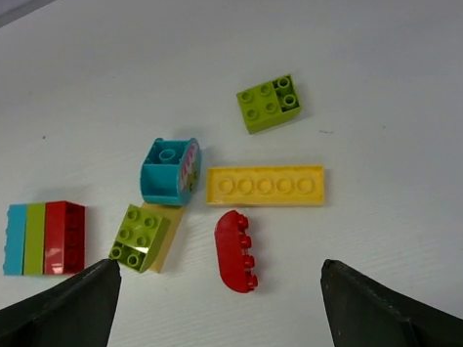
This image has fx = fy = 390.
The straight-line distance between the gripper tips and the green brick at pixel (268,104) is twenty centimetres.
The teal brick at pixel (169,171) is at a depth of twenty-nine centimetres.
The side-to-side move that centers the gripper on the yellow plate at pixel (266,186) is four centimetres right.
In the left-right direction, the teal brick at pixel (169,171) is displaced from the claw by four centimetres left.
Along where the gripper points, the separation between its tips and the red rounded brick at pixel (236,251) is nine centimetres.
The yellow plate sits thirty-one centimetres from the camera.
